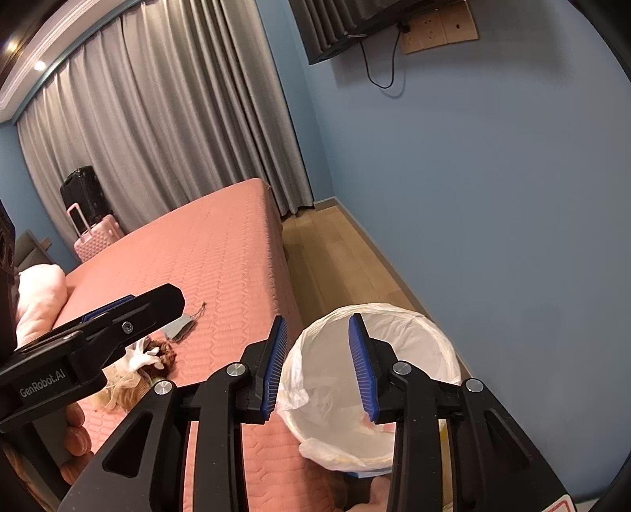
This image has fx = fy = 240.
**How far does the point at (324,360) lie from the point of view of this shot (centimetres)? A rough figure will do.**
40 cm

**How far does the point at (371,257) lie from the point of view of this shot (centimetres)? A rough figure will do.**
131 cm

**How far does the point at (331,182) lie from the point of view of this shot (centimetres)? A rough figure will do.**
181 cm

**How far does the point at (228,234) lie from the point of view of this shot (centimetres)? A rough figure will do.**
76 cm

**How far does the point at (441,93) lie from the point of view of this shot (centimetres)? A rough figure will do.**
38 cm

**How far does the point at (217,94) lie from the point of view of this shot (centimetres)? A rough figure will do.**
124 cm

